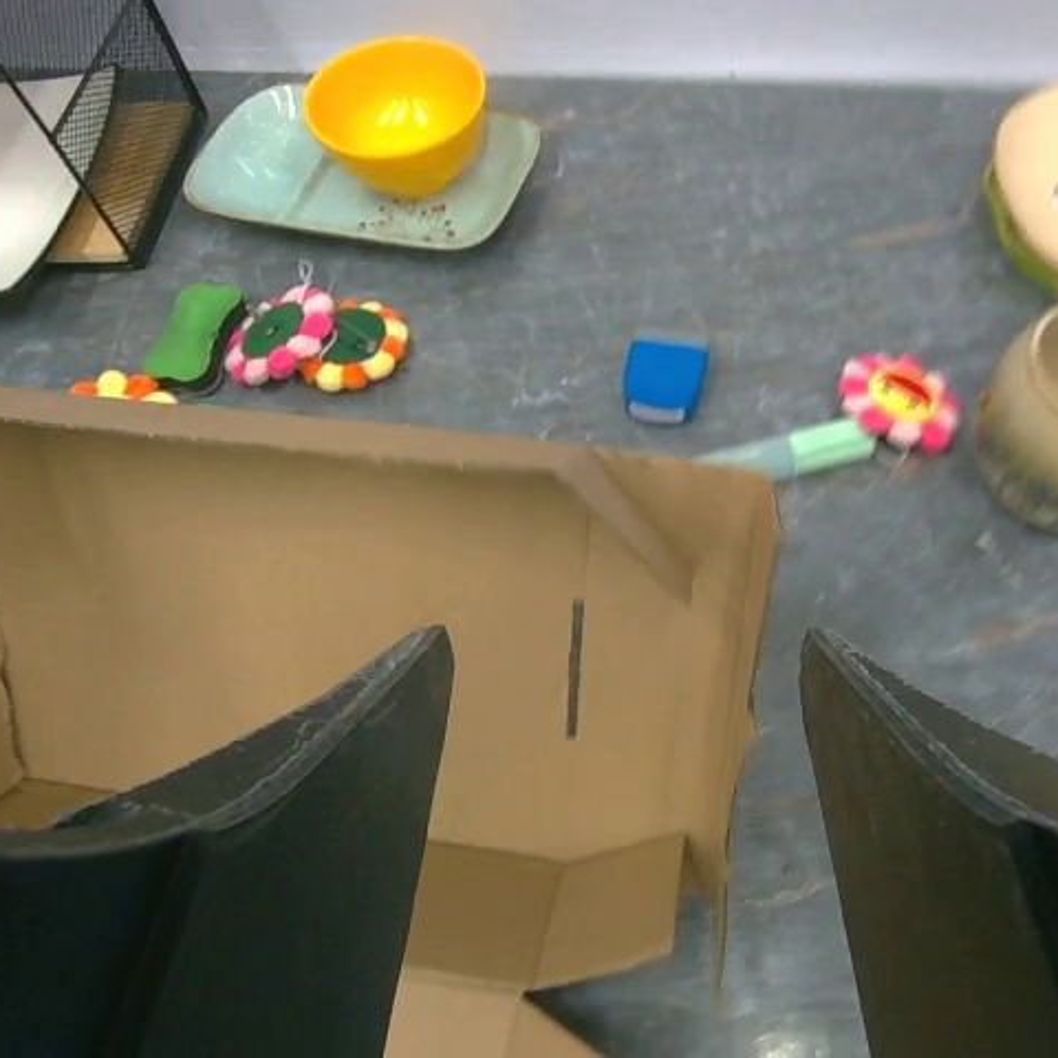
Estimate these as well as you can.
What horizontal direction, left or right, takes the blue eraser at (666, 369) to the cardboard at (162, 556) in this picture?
left
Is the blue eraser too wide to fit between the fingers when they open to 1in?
yes
